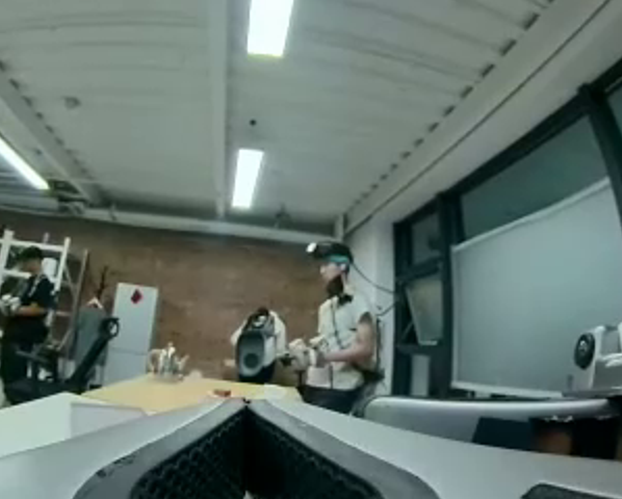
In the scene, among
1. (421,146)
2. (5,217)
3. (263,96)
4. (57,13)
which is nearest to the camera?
(57,13)

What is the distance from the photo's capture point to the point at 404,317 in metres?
3.779

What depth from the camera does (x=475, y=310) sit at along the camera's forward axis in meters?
2.710

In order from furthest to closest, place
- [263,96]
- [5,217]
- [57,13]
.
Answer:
[5,217], [263,96], [57,13]

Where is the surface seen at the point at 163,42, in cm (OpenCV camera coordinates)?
(-93.1, -141.6, 172.5)

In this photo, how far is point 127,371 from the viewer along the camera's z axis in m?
3.163

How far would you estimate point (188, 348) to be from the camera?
3.983 meters

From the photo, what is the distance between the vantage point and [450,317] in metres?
2.884

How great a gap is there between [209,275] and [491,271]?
11.376 ft

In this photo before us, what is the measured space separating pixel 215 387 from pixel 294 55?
223.9 centimetres

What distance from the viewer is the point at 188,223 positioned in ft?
13.624

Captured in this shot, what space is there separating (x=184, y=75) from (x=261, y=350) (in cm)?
239.3

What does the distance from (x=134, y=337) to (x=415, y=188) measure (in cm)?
359.1

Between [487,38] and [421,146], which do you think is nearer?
[487,38]

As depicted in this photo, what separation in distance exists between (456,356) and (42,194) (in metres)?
5.490

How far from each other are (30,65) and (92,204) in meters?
2.558

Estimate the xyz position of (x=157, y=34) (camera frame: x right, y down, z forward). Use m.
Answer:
(-0.941, -1.433, 1.646)

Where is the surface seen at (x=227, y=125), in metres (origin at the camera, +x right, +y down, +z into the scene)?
(-0.709, -1.112, 2.615)

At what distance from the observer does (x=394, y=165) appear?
3.335 meters

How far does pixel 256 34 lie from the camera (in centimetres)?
139.5

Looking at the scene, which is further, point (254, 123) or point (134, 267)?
point (134, 267)

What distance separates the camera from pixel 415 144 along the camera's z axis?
9.703 feet

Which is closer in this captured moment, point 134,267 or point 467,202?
point 467,202
